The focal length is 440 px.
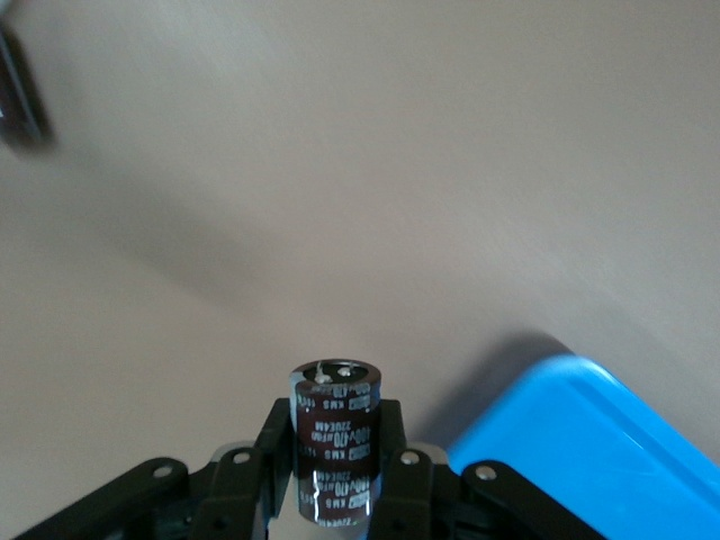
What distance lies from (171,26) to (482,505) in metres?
0.284

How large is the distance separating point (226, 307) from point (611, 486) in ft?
1.011

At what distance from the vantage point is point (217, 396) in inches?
11.88

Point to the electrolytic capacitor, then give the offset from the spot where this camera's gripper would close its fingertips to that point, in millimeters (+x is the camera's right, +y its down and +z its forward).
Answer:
(333, 434), offset (1, -14, -32)

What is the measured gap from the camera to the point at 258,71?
25.7 cm

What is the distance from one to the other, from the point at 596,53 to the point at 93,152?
12.26 inches

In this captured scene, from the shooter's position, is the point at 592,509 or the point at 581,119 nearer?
the point at 581,119

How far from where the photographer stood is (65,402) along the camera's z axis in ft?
0.981

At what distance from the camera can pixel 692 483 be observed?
31.3cm

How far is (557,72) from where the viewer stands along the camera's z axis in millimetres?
263

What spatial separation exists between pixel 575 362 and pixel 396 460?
20.2 cm

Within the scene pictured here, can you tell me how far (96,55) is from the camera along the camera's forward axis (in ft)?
0.827

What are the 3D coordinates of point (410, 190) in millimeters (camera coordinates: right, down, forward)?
(29, -53, 275)

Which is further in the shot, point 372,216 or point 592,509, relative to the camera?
point 592,509

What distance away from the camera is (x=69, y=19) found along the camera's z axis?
24.8 centimetres

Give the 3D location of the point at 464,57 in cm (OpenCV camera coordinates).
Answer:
(6.0, -13.0, 25.9)

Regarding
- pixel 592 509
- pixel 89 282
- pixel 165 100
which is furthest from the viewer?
pixel 592 509

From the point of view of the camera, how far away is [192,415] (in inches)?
11.98
